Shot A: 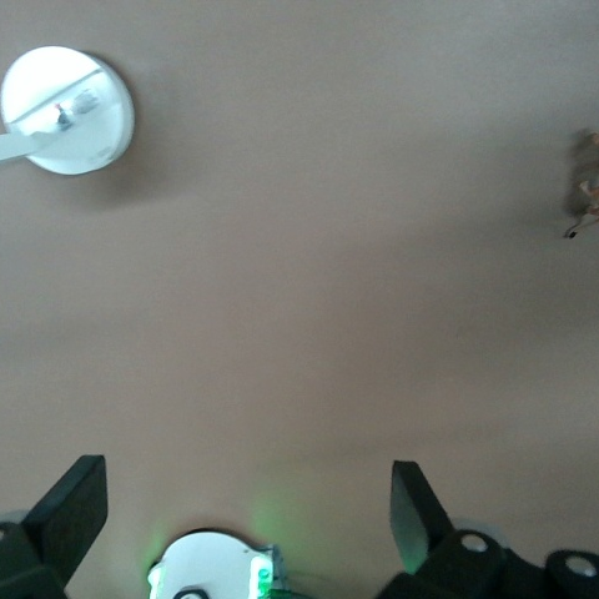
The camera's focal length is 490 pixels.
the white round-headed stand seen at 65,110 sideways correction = left by 201 millimeters
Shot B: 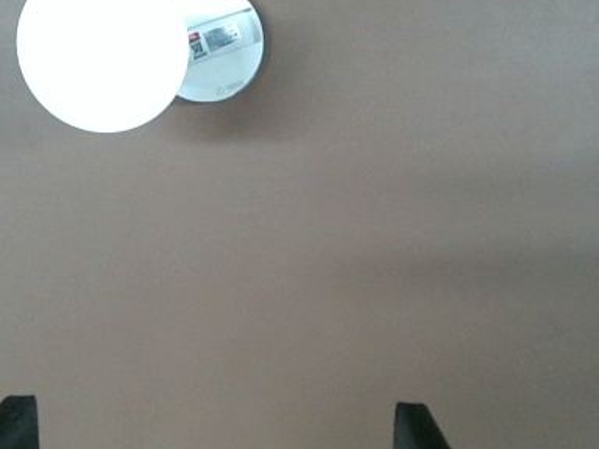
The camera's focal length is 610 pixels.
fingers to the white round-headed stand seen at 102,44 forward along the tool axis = 266 millimeters
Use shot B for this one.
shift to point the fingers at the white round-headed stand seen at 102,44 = left by 95 millimeters and up by 152 millimeters
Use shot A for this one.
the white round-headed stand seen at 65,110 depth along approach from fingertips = 330 millimeters
